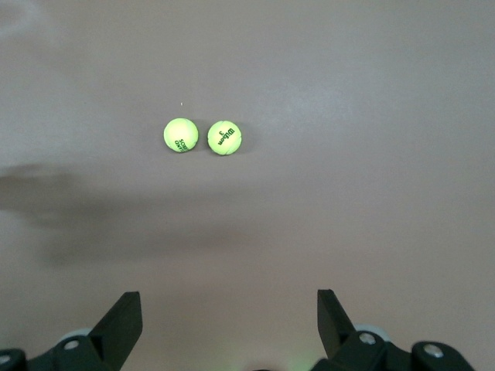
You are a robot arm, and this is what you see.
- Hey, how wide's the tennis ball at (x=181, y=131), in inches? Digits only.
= 2.7
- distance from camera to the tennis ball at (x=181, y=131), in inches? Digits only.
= 22.8
